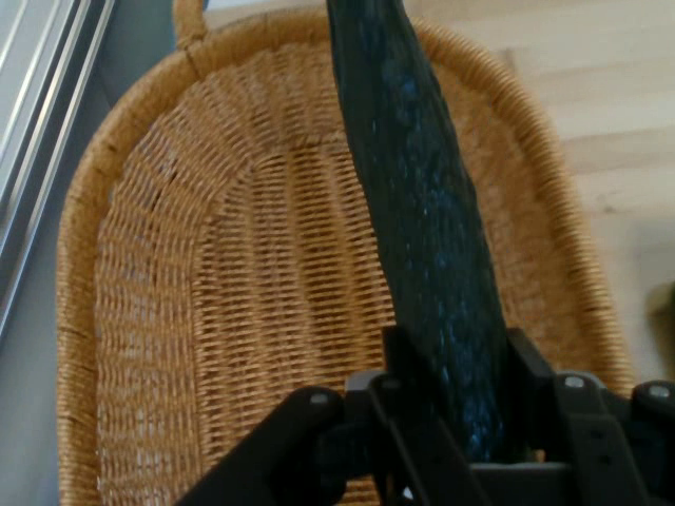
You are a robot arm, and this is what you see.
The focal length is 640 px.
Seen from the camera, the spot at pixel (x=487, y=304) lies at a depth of 160 millimeters.
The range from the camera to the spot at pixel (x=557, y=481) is 106 millimeters.
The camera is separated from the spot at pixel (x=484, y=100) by 344 millimeters.
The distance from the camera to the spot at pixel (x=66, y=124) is 536 millimeters.
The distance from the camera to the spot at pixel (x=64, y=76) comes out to 531 millimeters.
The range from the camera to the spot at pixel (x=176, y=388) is 362 millimeters.
